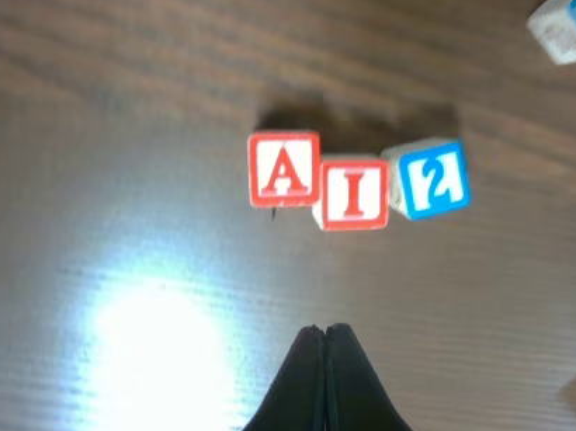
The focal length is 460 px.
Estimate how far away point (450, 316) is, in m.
0.247
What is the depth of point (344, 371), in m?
0.071
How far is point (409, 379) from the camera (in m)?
0.250
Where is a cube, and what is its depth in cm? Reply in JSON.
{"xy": [430, 193], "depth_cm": 20.2}
